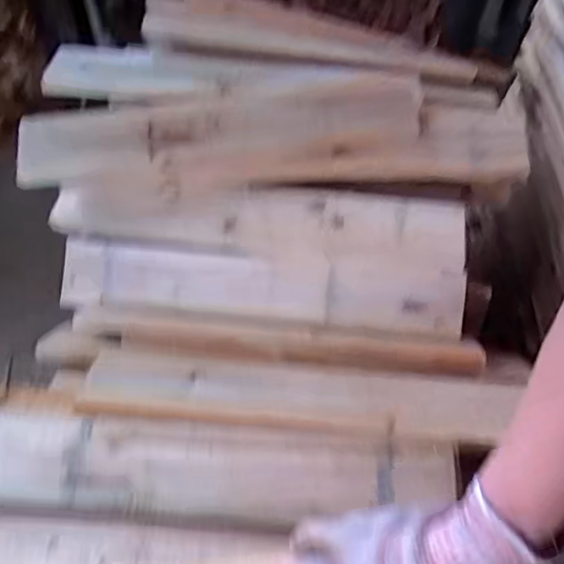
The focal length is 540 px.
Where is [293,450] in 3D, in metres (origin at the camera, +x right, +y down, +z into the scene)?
(0.011, 0.156, 0.506)

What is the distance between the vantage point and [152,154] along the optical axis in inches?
26.46

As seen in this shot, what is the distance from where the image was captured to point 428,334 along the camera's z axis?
25.24 inches

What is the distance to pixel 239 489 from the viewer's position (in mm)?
488

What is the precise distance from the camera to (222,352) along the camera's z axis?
0.658 m

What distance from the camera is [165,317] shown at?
677 millimetres

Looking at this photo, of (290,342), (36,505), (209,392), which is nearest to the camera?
(36,505)

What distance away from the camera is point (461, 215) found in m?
0.613

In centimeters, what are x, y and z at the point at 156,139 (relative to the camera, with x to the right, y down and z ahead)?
(-15.5, -17.5, 66.8)

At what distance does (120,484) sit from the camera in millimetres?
496

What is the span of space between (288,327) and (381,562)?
341mm

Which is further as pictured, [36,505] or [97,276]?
[97,276]

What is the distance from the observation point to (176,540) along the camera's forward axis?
0.468m

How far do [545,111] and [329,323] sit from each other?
51.6cm

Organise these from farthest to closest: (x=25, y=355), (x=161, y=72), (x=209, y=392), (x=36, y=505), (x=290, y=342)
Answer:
(x=25, y=355)
(x=161, y=72)
(x=290, y=342)
(x=209, y=392)
(x=36, y=505)

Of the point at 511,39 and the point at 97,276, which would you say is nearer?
the point at 97,276

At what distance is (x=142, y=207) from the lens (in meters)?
0.699

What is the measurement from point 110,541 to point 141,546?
0.029 m

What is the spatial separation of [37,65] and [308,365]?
1685 mm

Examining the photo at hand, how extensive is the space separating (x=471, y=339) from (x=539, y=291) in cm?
26.7

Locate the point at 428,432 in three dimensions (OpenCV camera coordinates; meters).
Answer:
(0.143, 0.147, 0.532)

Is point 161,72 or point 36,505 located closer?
point 36,505

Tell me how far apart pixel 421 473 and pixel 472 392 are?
12.0 centimetres
